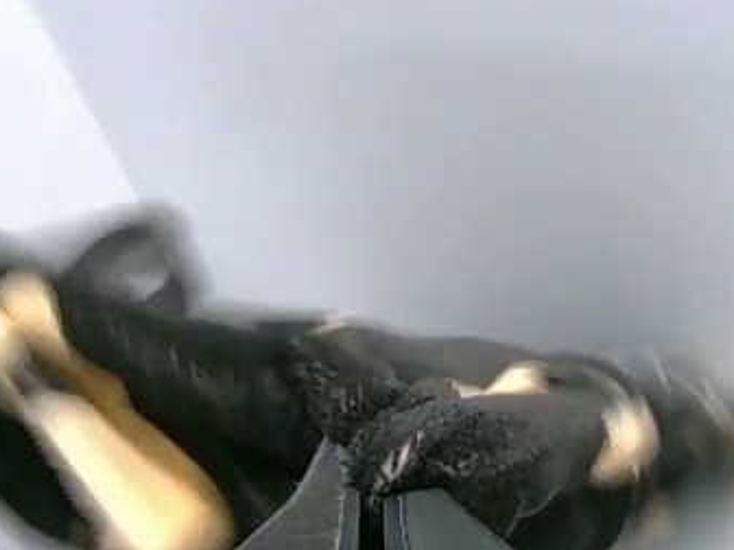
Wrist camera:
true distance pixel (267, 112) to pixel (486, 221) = 24.8 cm
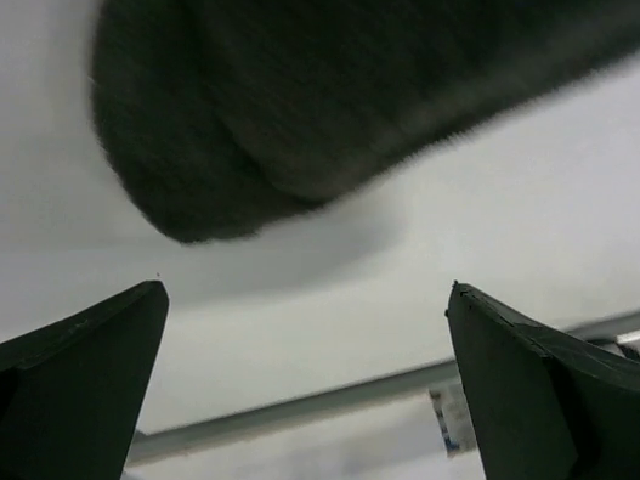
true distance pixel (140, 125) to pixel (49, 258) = 7.4 cm
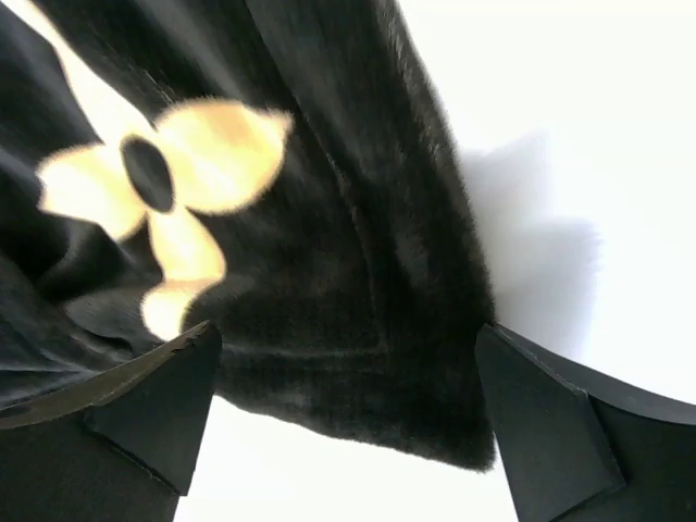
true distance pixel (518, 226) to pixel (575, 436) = 6.8 cm
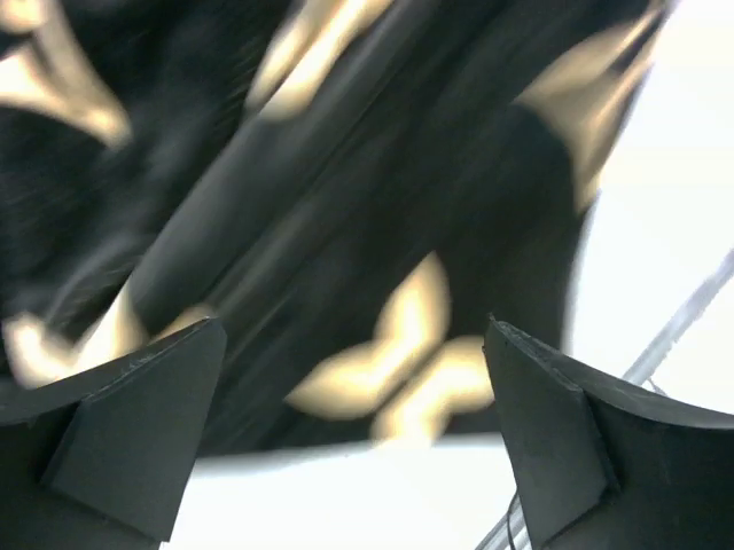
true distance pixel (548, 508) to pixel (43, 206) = 33.4 cm
